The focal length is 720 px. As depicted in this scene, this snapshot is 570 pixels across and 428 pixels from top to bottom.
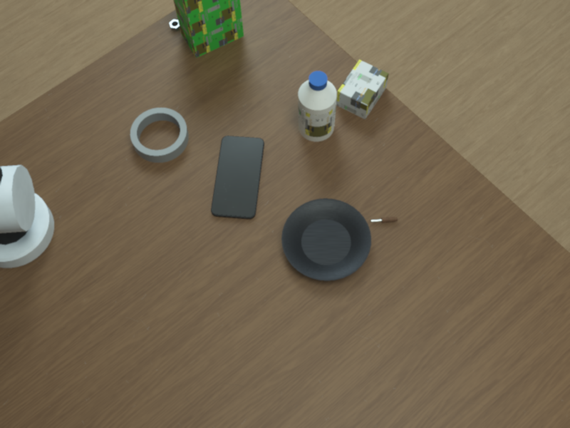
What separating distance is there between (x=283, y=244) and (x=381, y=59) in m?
1.42

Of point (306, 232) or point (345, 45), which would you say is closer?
point (306, 232)

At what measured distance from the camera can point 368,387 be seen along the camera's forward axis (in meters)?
1.08

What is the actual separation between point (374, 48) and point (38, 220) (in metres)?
1.56

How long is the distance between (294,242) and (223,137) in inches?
9.43

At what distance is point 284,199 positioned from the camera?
1223mm

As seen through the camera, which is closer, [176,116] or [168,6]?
[176,116]

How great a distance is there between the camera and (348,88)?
1.26m

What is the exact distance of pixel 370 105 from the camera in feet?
4.16

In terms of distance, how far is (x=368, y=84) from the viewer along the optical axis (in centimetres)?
126.7

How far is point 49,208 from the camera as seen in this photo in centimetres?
122.3

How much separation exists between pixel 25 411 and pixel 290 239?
1.580 ft

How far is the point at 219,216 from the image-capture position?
1.21 m

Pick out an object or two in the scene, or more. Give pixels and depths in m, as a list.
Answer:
- plate (326, 239): 1.185 m

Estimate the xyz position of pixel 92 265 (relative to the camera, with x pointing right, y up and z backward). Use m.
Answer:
(-0.315, -0.083, -1.177)

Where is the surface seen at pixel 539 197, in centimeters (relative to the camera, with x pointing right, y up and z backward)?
(77.3, 4.9, -218.7)

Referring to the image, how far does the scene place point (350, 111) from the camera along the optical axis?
1.29 metres

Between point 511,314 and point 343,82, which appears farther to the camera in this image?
point 343,82
